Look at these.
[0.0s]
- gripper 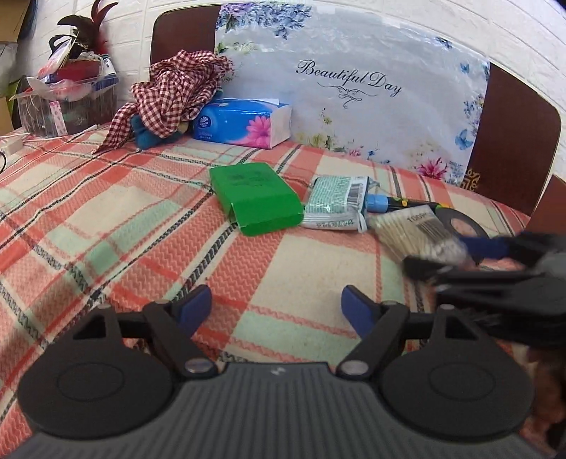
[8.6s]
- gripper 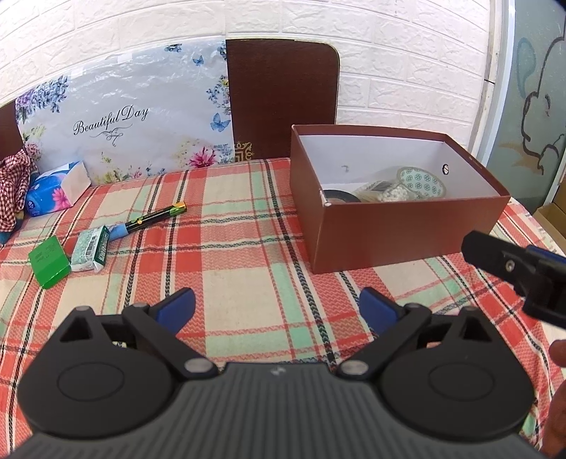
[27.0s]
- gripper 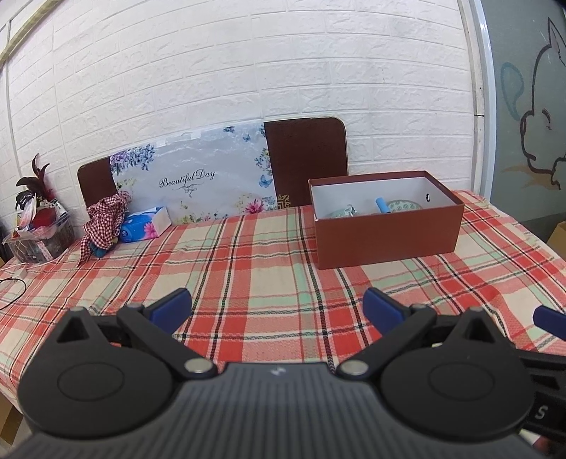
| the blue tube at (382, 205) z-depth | 51.0 cm |
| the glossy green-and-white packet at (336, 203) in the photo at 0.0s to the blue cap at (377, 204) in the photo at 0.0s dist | 6.3 cm |
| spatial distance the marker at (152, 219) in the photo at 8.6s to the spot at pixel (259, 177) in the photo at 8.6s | 19.2 cm |
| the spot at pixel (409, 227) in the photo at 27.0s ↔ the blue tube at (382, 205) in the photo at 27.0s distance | 10.8 cm |
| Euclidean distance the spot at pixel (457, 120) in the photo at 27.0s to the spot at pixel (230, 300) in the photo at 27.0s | 83.1 cm |
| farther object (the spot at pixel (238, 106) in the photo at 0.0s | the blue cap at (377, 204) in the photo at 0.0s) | the spot at pixel (238, 106) in the photo at 0.0s |
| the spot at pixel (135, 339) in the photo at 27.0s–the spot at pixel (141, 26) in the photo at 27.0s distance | 83.5 cm |
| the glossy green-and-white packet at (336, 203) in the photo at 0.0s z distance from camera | 21.2 cm |
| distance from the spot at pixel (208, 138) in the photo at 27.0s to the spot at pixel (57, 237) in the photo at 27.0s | 61.7 cm |
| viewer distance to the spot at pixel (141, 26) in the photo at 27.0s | 52.0 cm |
